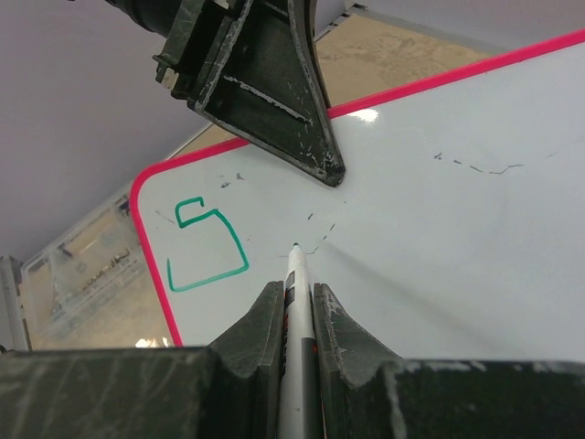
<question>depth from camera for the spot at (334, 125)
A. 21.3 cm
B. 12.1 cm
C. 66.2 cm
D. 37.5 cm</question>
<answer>A.</answer>
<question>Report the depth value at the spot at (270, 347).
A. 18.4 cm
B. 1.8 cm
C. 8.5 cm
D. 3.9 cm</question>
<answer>C.</answer>
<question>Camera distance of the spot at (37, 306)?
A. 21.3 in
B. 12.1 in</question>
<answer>A.</answer>
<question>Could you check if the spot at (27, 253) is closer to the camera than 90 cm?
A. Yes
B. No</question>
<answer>A.</answer>
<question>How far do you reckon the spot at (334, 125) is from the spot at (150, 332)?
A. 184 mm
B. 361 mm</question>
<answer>B.</answer>
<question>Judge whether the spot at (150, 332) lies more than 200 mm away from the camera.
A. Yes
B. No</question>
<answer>A.</answer>
